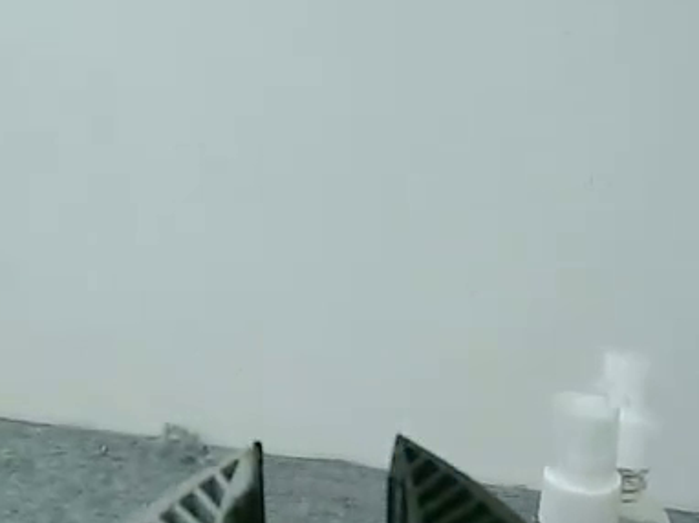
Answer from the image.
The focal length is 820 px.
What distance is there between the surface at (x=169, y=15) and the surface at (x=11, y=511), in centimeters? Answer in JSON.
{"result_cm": 28.3}
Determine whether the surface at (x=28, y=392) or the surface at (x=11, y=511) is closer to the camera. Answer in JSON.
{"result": "surface at (x=11, y=511)"}
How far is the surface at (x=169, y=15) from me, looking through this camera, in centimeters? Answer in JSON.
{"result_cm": 47.0}
